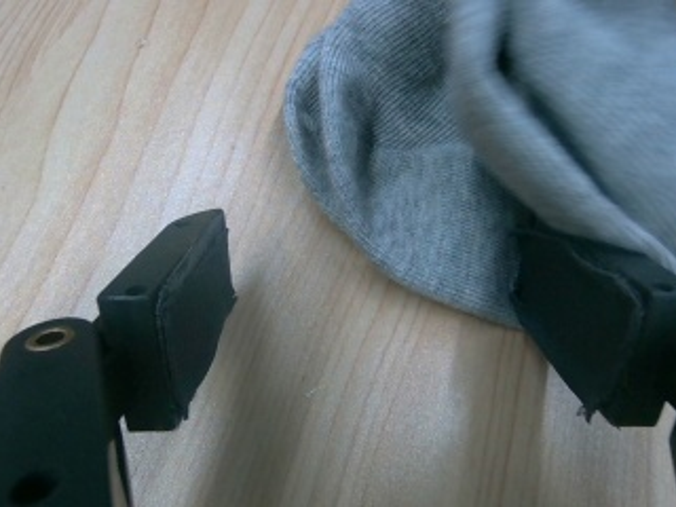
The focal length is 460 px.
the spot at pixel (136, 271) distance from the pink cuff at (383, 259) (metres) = pink cuff not found
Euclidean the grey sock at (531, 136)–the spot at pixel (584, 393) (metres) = 0.044
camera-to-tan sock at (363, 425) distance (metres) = no tan sock in view
